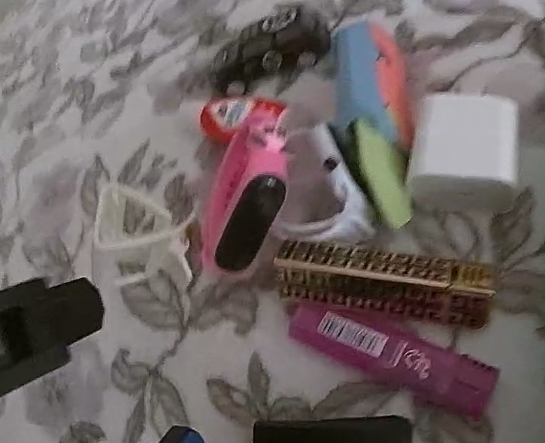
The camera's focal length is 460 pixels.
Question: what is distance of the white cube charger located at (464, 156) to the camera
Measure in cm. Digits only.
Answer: 16.0

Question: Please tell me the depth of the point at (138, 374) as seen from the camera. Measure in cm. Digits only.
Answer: 20.6

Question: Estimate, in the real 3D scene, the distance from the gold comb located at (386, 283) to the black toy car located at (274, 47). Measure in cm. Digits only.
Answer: 15.3

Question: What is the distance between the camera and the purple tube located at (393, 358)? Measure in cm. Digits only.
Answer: 15.2

